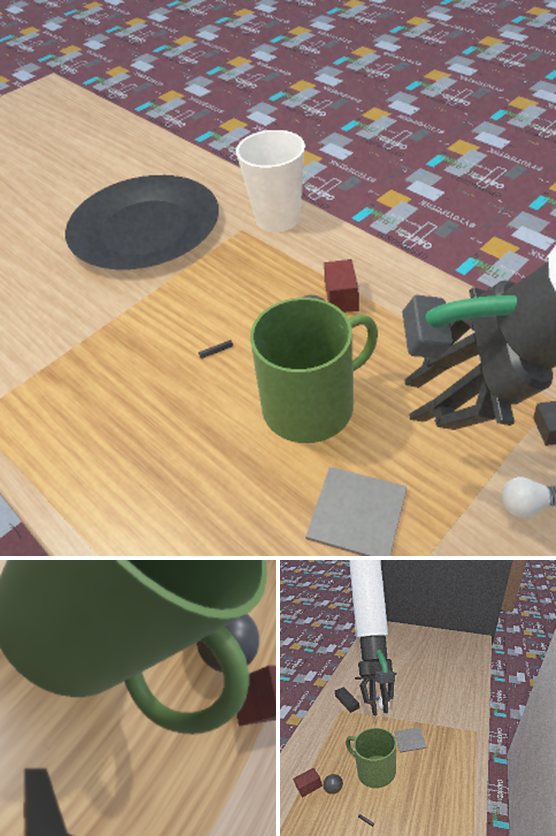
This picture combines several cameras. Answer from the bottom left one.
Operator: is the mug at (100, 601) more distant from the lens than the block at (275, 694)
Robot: No
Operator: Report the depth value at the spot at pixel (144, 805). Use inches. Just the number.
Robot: 8
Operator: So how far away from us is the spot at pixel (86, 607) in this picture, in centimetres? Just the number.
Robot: 12
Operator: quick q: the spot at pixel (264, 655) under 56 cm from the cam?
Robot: Yes
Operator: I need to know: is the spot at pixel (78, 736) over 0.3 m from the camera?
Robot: No
